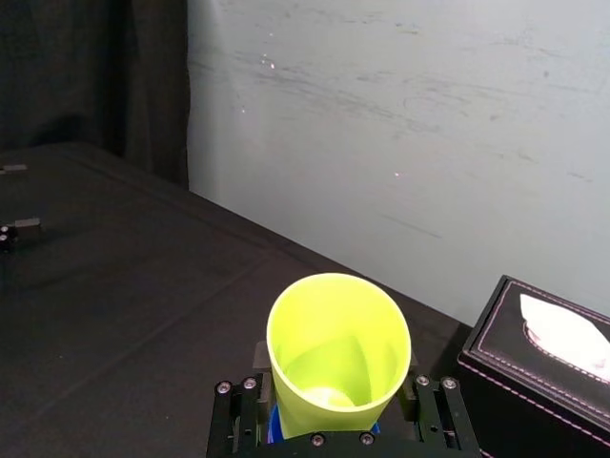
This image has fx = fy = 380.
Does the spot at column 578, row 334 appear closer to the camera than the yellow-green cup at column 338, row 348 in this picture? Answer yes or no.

no

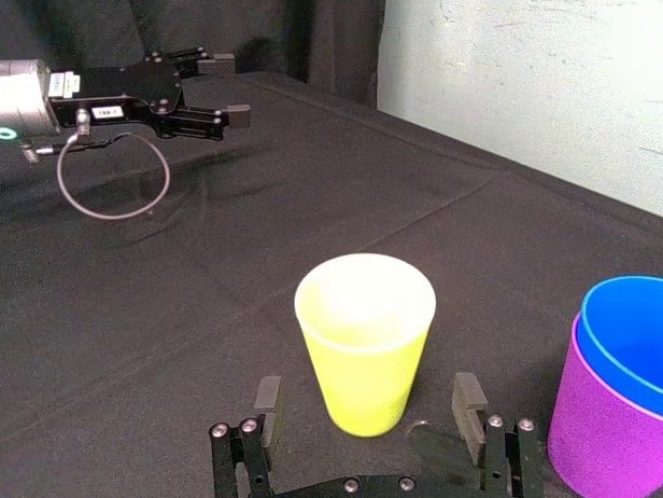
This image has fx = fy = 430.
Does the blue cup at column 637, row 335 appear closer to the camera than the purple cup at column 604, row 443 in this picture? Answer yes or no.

no

